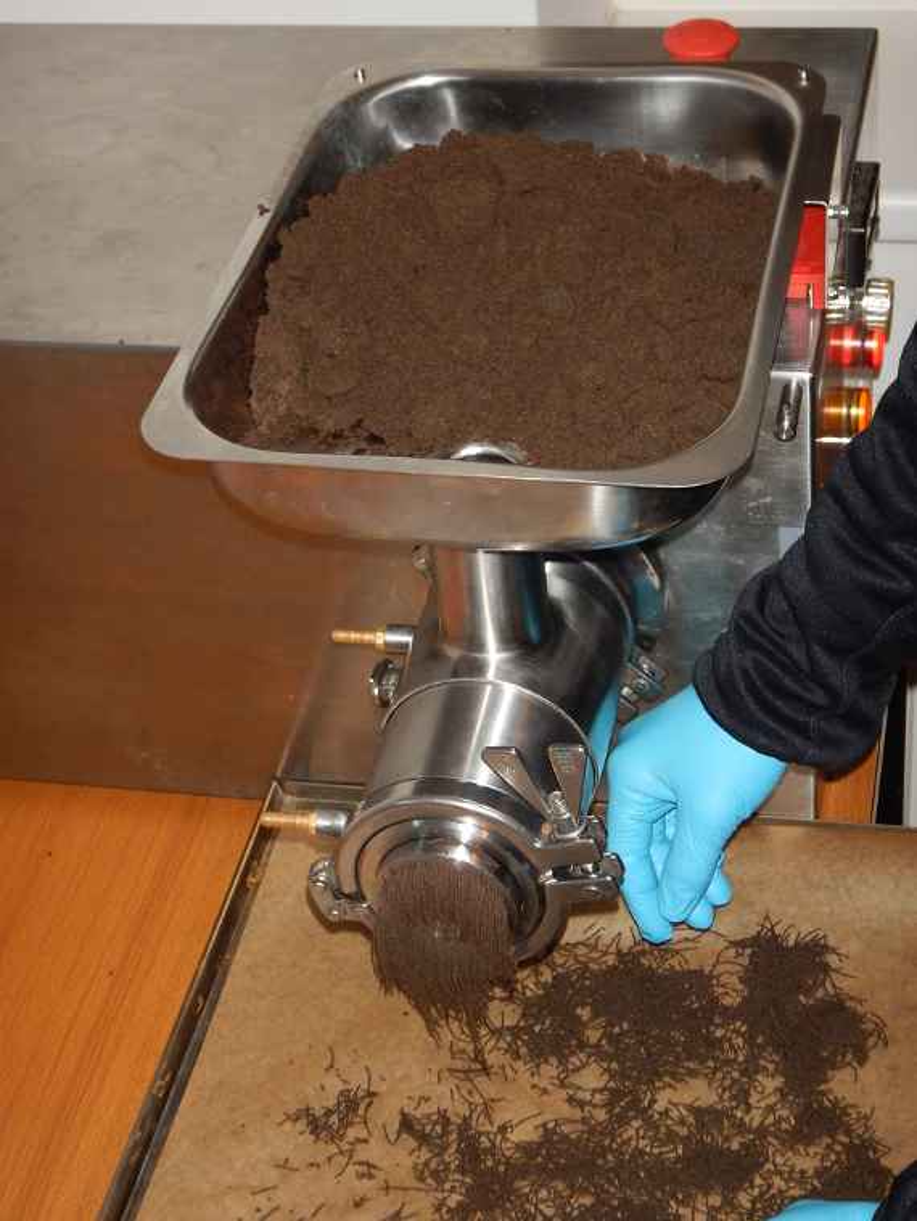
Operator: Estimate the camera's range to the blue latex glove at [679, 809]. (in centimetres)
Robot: 120.9
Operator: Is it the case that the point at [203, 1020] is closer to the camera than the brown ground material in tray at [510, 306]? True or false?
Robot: false
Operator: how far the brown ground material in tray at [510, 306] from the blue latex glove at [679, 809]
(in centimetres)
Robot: 29.5
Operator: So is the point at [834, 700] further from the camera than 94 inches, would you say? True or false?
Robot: false
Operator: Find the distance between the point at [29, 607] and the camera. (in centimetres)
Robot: 138.4
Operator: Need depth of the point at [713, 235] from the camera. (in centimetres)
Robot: 112.5
